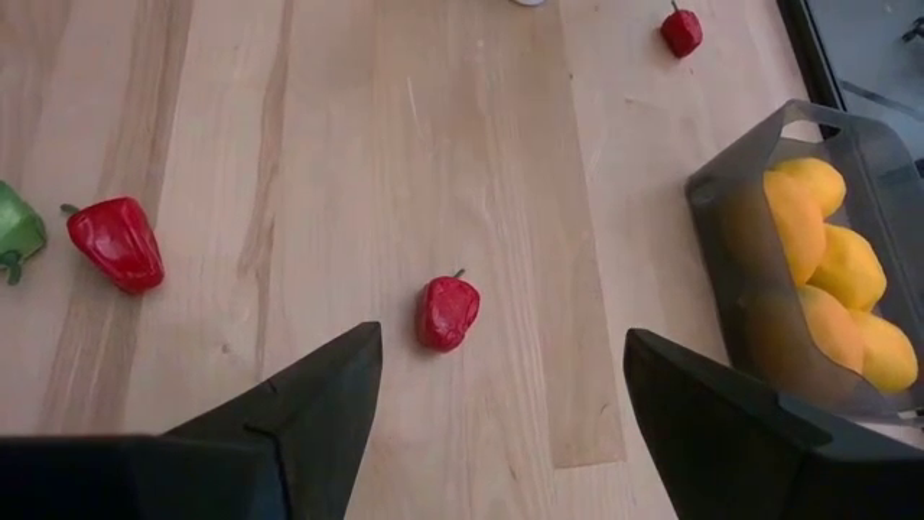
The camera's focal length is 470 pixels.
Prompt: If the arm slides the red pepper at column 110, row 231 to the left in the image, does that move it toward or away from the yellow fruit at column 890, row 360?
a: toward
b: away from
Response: b

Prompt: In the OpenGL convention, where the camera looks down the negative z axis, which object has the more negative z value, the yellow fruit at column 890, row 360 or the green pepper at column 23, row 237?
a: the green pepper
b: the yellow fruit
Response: b

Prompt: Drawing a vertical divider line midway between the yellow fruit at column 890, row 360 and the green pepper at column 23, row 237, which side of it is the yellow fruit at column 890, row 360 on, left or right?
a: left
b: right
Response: b

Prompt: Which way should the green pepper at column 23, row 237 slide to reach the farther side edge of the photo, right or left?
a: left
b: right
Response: b

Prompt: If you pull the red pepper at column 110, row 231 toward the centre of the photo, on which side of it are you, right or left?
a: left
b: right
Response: b

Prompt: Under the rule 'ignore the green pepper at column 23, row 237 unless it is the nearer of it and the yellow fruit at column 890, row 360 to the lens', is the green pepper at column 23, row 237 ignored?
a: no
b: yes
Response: a

